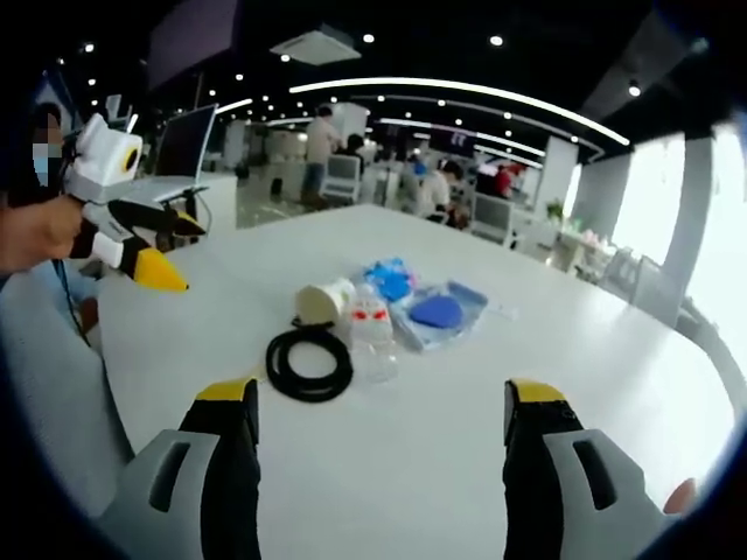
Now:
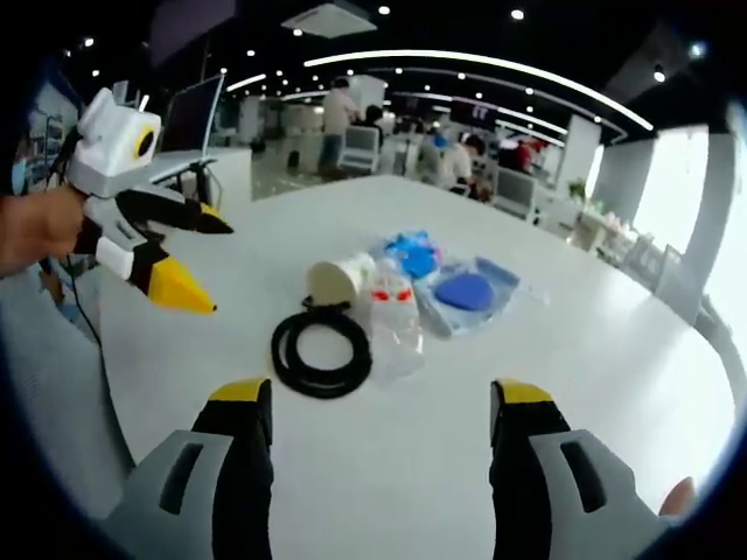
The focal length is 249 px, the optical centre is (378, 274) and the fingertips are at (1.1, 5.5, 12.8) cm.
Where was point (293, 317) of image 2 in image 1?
[283, 335]
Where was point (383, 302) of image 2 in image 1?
[361, 321]
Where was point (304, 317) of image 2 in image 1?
[293, 335]
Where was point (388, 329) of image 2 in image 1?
[365, 343]
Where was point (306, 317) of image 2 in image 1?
[295, 335]
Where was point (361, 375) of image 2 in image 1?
[344, 383]
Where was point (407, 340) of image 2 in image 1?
[382, 351]
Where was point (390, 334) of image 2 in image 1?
[367, 346]
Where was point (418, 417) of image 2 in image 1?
[395, 418]
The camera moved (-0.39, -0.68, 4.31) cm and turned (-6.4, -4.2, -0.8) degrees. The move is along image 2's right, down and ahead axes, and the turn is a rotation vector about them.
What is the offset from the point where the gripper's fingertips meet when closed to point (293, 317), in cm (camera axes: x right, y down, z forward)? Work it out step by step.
Same point in image 1: (283, 335)
Lens distortion: too large to triangulate
Depth ≈ 27.2 cm
Right of the camera ≈ -9.8 cm
Down from the camera ≈ 5.0 cm
From the fingertips = (right, down, depth) − fingertips = (-9.8, 5.0, 27.2) − (1.1, 5.5, 12.8) = (-10.9, -0.5, 14.4) cm
Between the fingers? no
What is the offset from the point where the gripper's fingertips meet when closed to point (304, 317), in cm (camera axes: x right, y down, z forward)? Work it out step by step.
Same point in image 1: (293, 335)
Lens distortion: too large to triangulate
Depth ≈ 27.6 cm
Right of the camera ≈ -8.6 cm
Down from the camera ≈ 5.0 cm
From the fingertips = (right, down, depth) − fingertips = (-8.6, 5.0, 27.6) − (1.1, 5.5, 12.8) = (-9.7, -0.5, 14.8) cm
Between the fingers? no
